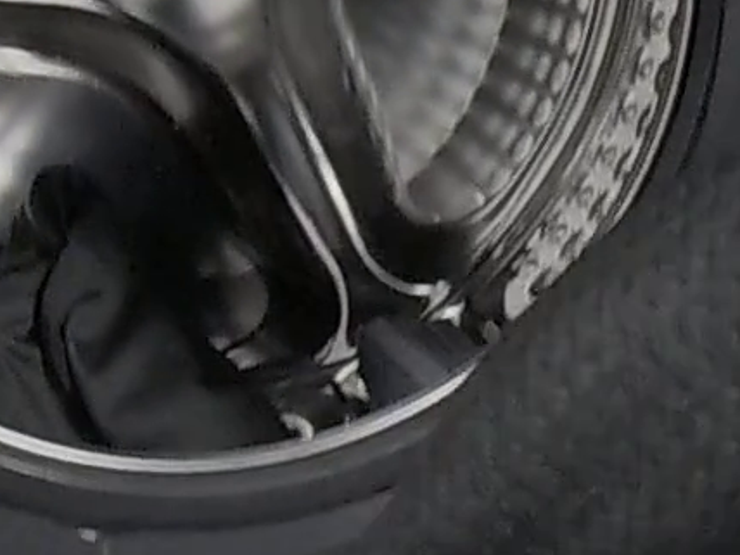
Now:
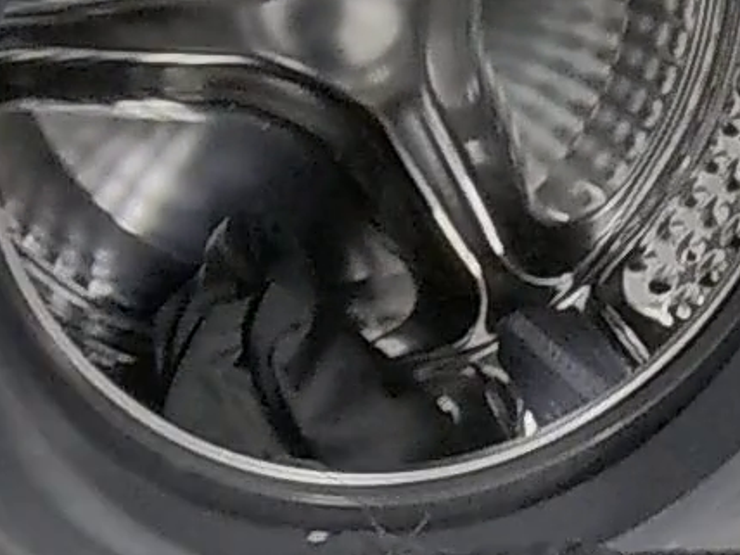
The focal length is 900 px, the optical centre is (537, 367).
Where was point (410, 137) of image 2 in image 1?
[264, 112]
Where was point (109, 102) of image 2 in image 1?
out of view
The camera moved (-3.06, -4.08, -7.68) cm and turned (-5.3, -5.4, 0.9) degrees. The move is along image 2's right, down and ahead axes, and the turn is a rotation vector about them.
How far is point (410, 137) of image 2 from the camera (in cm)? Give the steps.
In image 1: (264, 112)
Lens distortion: too large to triangulate
Depth ≈ 52.3 cm
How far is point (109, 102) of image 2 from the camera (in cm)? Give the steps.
In image 1: out of view, so can't triangulate
Depth ≈ 46.3 cm
